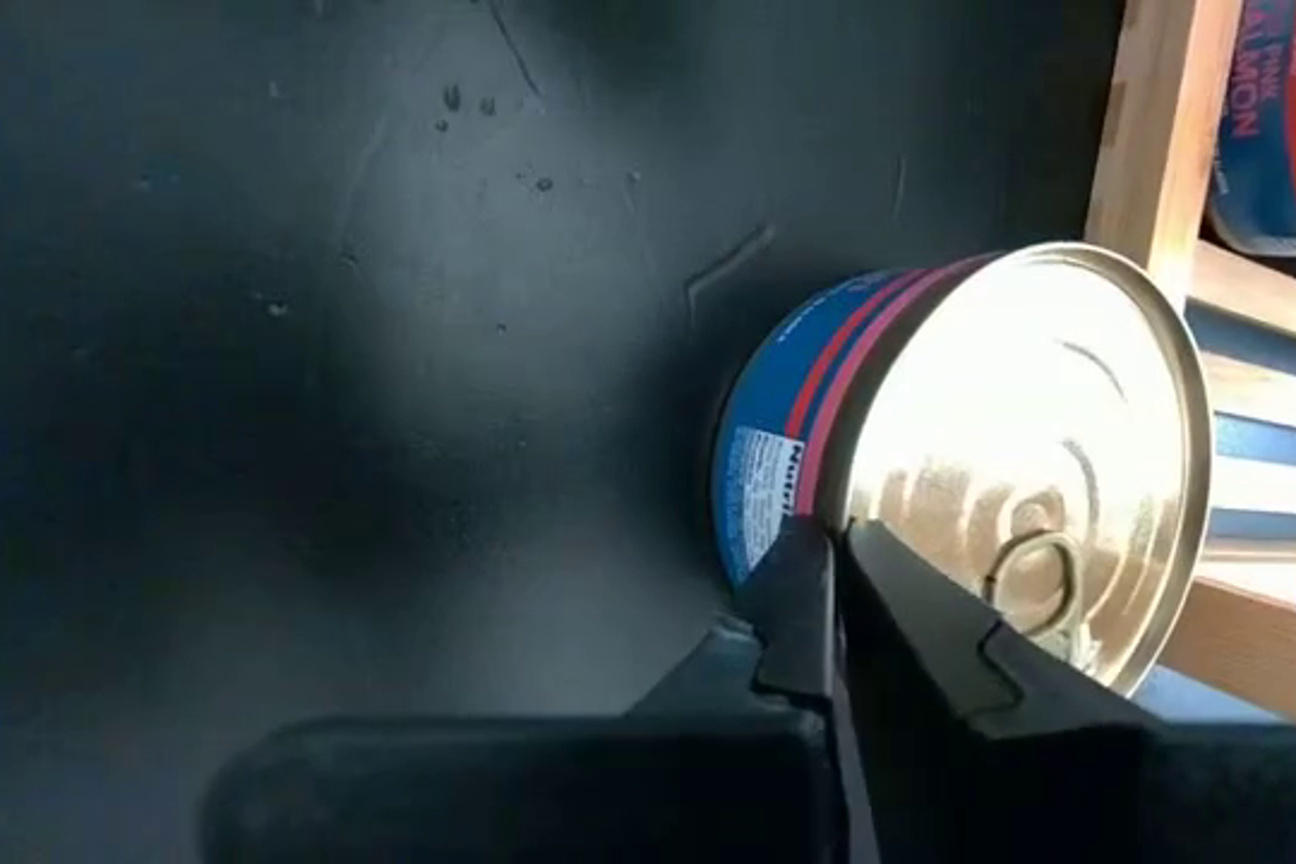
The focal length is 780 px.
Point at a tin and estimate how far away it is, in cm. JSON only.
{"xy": [966, 406], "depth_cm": 11.8}
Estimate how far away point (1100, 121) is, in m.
0.177
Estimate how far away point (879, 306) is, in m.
0.122
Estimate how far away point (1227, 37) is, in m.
0.167
